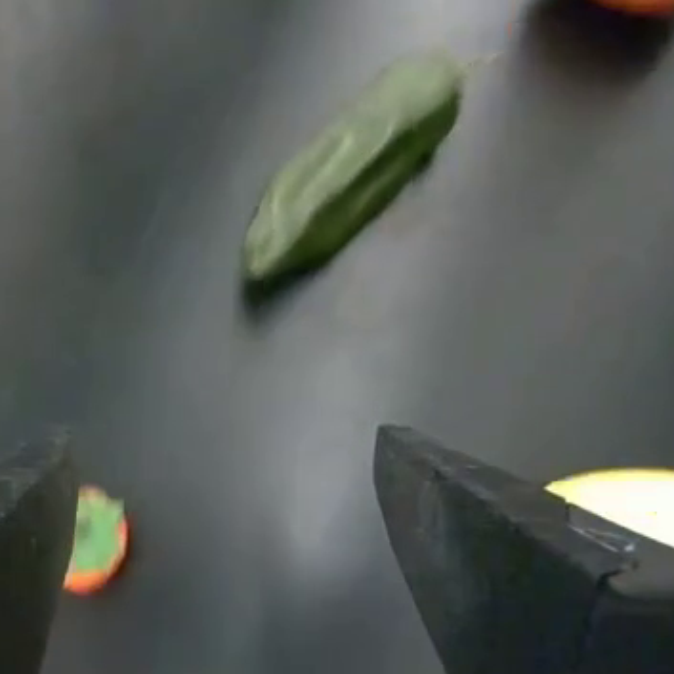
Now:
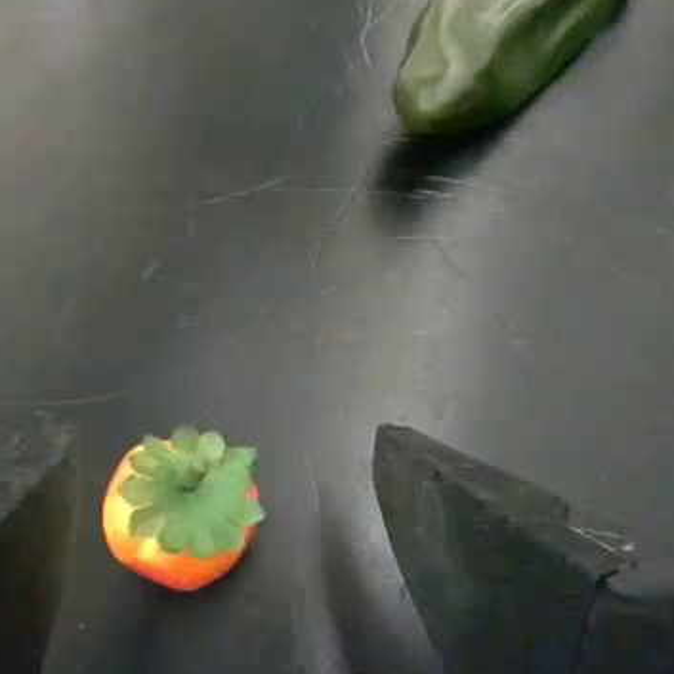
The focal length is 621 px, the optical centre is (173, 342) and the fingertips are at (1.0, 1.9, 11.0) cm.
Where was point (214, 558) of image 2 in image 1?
[97, 576]
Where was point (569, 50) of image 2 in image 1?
[378, 204]
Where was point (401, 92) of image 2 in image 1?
[245, 254]
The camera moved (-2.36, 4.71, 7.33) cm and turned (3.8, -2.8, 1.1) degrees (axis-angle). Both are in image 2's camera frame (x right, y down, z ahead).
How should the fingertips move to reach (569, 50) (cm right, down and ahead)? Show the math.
In image 1: (378, 204)
Lens distortion: small
With the camera's turn undone = (378, 204) rotated by (-3.8, 2.8, -1.1) degrees = (407, 240)
Disparity in y = 240 − 50 = 190 px
Pixels from centre = 240 − 342 = -102 px
Depth = (focal length × move down − pixels from centre × move ahead) ÷ disparity = (621 × 4.71 − (-102) × 7.33) ÷ 190 = (2924.91 − (-747.66)) ÷ 190 = 3672.57 ÷ 190 = 19.3 cm
Right of the camera ≈ 12.5 cm
Down from the camera ≈ -9.2 cm
From the fingertips = (right, down, depth) − fingertips = (12.5, -9.2, 19.3) − (1.0, 1.9, 11.0) = (11.5, -11.1, 8.3) cm
Would the fingertips close on that exact spot? no
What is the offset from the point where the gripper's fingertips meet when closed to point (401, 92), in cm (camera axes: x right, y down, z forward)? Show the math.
In image 1: (245, 254)
Lens distortion: small
With the camera's turn undone = (245, 254) rotated by (-3.8, 2.8, -1.1) degrees = (274, 294)
Disparity in y = 294 − 92 = 202 px
Pixels from centre = 294 − 342 = -48 px
Depth = (focal length × move down − pixels from centre × move ahead) ÷ disparity = (621 × 4.71 − (-48) × 7.33) ÷ 202 = (2924.91 − (-351.84)) ÷ 202 = 3276.75 ÷ 202 = 16.2 cm
Right of the camera = (x − centre x) × depth ÷ focal length = (401 − 173) × 16.2 ÷ 621 = 5.9 cm
Down from the camera = (y − centre y) × depth ÷ focal length = (92 − 342) × 16.2 ÷ 621 = -6.5 cm
From the fingertips = (right, down, depth) − fingertips = (5.9, -6.5, 16.2) − (1.0, 1.9, 11.0) = (4.9, -8.4, 5.2) cm
Would the fingertips close on that exact spot? no
